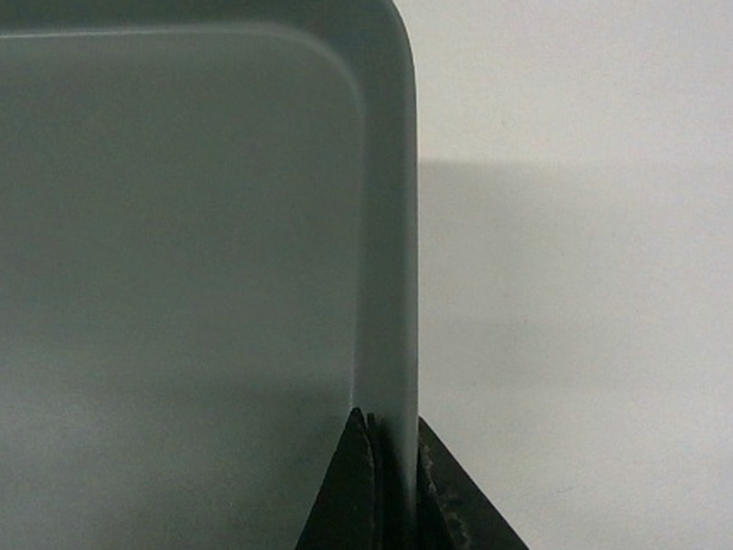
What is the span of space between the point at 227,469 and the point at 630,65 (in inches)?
7.99

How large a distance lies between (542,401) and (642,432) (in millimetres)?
24

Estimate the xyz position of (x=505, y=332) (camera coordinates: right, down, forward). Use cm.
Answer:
(3.6, 1.5, 18.0)

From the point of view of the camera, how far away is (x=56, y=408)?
10.8 centimetres

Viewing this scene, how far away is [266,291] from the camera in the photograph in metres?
0.117

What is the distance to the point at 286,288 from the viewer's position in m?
0.117

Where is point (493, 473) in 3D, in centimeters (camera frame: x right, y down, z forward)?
(3.0, 4.7, 16.3)

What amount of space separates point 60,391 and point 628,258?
14.9cm

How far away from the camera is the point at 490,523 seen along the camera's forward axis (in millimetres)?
77

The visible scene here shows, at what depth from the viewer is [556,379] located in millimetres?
175

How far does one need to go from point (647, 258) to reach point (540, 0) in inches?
4.65

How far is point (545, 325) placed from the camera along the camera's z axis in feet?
0.595

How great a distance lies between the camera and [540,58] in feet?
0.791

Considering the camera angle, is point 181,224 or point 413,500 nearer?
point 413,500

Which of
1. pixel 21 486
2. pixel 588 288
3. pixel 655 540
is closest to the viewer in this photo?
pixel 21 486

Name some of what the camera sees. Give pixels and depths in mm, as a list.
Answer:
- tray (68, 303): 116 mm

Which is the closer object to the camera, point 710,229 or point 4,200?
point 4,200

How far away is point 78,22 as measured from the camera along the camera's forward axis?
14.1 centimetres
